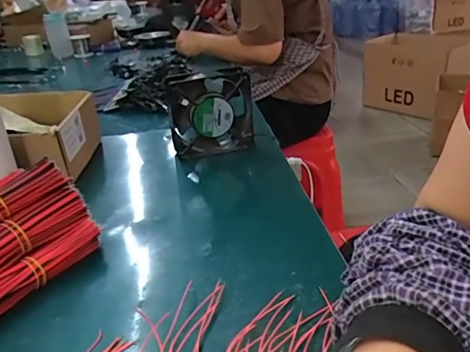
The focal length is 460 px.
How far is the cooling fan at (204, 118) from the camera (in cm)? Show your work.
Endpoints: (170, 118), (252, 107)
True size: about 12.3 cm
Size in pixels = sqrt((252 - 170)^2 + (118 - 107)^2) = 83 px
Depth = focal length * true size / size in pixels = 460 * 12.3 / 83 = 68.2 cm
